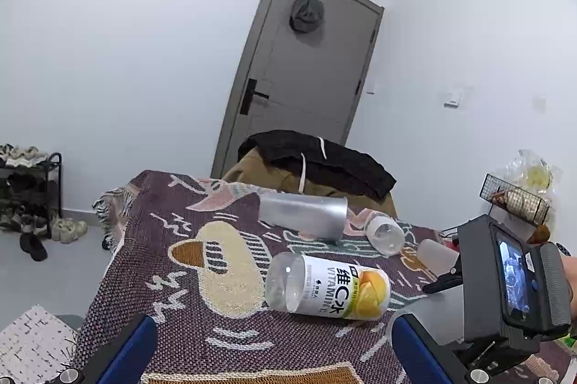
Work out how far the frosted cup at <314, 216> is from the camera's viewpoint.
48.6 centimetres or so.
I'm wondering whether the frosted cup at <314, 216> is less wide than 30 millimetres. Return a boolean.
false
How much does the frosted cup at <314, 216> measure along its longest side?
It's 15.2 centimetres long.
